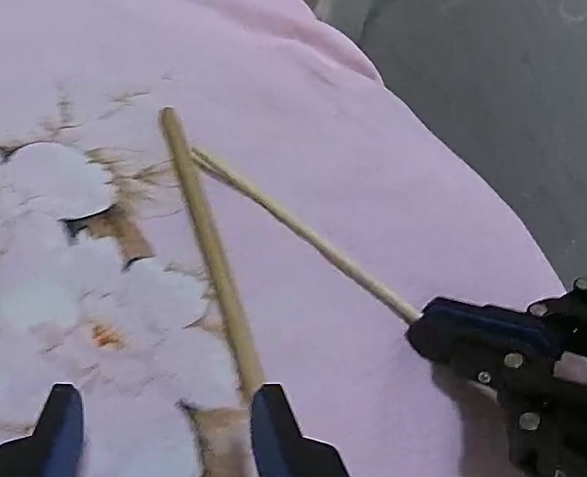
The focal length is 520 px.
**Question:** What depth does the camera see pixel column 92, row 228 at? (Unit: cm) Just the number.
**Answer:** 18.6

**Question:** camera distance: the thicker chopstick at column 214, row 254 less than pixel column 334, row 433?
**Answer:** no

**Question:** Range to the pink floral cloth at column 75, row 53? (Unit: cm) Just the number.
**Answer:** 27.1

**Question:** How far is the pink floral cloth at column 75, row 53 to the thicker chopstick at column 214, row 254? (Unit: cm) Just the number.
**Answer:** 16.7

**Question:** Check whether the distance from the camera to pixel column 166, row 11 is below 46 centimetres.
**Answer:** yes

